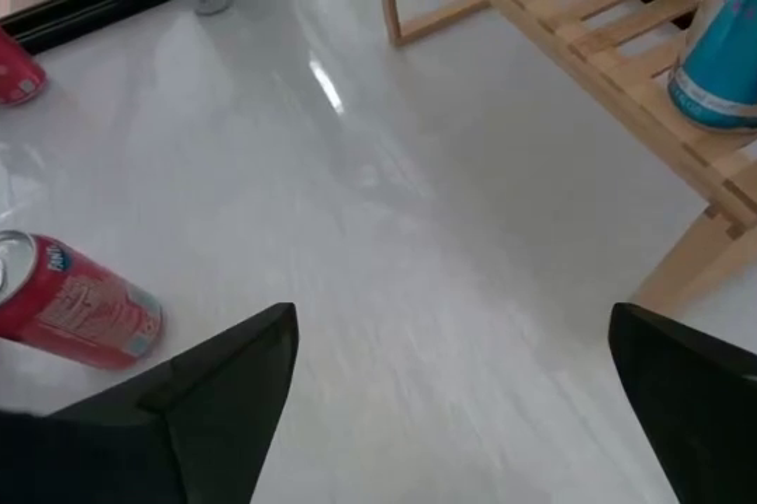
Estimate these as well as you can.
**Question:** The red can seen at x=49, y=301, relative to the gripper: left side or right side?
**Answer:** left

**Question:** Determine if the end effector, advanced 30 cm along its pointing direction, would still be short of the red can seen at x=49, y=301.
**Answer:** no

